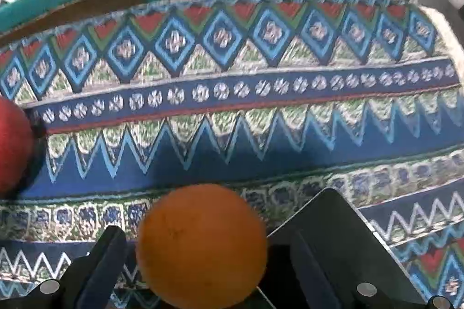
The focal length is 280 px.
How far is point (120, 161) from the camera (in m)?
0.180
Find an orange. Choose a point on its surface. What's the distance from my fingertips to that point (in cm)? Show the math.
Where the fingertips would meet: pixel (209, 238), depth ≈ 12.9 cm
Orange: pixel (201, 247), depth ≈ 11.1 cm
Forward = object depth - fingertip depth = 11.1 - 12.9 = -1.8 cm
Right of the fingertips ≈ -0.3 cm
Down from the fingertips ≈ -0.1 cm
Straight-line distance = √(forward² + right² + down²) = √((-1.8)² + (-0.3)² + (-0.1)²) = 1.8 cm
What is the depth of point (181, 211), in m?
0.119
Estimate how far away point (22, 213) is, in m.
0.169
